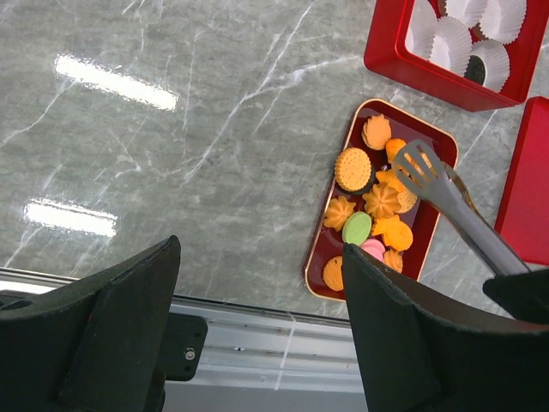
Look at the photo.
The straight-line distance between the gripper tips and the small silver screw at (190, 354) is 26.9 centimetres.
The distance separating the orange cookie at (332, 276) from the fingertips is 27.7 centimetres.
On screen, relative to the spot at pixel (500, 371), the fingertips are higher.
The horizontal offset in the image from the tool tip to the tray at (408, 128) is 17.3 centimetres right.
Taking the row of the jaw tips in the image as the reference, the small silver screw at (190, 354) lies below it.
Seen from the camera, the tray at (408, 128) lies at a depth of 42.2 centimetres.
